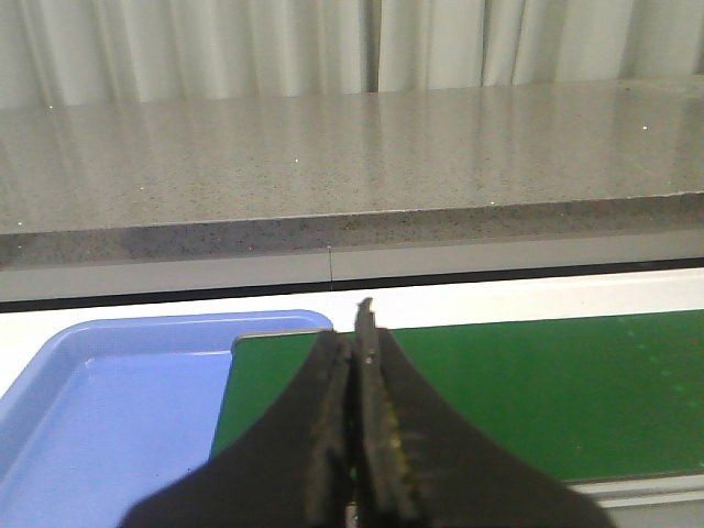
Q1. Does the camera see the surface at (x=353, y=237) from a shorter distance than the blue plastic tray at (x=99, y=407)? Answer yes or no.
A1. no

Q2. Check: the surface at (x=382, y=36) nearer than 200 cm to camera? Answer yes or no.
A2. yes

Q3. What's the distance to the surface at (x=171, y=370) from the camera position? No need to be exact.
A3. In this image, the depth of the surface at (x=171, y=370) is roughly 50 cm.

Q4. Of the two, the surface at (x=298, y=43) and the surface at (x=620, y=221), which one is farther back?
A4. In this photo, of the surface at (x=298, y=43) and the surface at (x=620, y=221), the more distant one is the surface at (x=298, y=43).

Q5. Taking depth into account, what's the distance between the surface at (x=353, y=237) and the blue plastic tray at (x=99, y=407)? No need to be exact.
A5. The distance of the surface at (x=353, y=237) from the blue plastic tray at (x=99, y=407) is about 29 cm.

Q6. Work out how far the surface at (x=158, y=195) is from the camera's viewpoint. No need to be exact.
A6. From the lens, the surface at (x=158, y=195) is about 64 cm away.

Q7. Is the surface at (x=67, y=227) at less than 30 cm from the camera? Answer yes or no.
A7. no

